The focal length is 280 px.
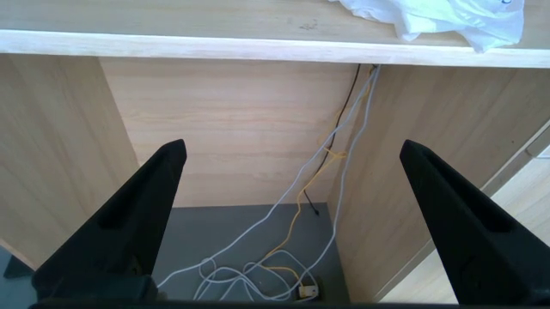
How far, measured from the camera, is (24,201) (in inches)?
18.57

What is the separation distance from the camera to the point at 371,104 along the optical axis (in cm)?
78.9

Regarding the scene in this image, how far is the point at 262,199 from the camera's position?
116.6cm

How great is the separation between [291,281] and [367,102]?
25.93 inches

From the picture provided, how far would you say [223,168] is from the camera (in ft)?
3.335

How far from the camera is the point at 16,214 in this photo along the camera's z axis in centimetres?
45.5

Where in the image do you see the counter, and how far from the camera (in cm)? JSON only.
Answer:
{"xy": [172, 43], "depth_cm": 23.9}

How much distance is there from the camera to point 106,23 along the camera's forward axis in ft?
0.770

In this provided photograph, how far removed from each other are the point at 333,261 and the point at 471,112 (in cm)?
75.7

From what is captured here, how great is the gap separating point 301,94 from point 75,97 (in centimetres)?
54.4

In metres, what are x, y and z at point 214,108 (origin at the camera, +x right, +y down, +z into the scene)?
(-0.164, -0.157, 0.828)

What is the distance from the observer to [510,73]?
0.399 meters

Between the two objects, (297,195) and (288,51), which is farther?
(297,195)

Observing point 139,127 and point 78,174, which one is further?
point 139,127

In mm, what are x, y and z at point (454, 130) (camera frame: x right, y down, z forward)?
(326, -57, 504)

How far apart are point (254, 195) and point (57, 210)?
2.258 ft

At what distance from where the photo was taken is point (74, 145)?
0.599m

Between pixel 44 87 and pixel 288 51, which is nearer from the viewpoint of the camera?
pixel 288 51
